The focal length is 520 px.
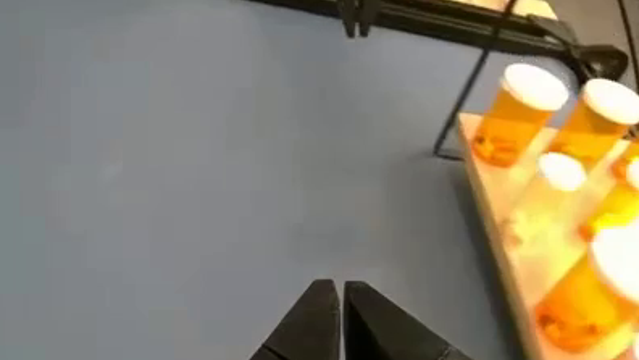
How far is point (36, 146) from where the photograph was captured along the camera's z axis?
371 millimetres

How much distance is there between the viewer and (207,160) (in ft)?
1.31

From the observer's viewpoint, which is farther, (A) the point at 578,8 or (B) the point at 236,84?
(A) the point at 578,8

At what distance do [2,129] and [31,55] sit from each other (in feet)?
0.32

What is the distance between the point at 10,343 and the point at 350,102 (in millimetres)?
342

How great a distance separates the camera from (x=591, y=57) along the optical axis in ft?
2.14

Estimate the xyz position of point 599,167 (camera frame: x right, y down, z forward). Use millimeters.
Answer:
(215, -9, 412)

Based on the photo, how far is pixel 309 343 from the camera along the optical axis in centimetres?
7.5

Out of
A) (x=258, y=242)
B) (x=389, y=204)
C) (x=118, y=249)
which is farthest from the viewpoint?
(x=389, y=204)

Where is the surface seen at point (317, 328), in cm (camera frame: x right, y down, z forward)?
(0.0, 2.3, 8.0)

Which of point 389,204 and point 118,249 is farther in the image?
point 389,204

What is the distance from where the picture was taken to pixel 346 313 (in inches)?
3.63

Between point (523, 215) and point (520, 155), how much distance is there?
66 millimetres

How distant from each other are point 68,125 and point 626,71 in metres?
0.62

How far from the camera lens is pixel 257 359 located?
2.75 inches

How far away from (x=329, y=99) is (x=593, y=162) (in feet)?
0.74

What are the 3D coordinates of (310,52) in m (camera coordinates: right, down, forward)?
(-0.010, -0.129, 0.549)

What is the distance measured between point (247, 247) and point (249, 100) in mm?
163

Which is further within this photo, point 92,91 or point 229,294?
point 92,91

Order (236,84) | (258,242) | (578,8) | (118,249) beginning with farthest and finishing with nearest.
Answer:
(578,8), (236,84), (258,242), (118,249)

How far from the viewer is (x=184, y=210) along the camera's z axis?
0.36 meters

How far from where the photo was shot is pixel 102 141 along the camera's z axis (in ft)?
1.27

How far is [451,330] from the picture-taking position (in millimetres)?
340
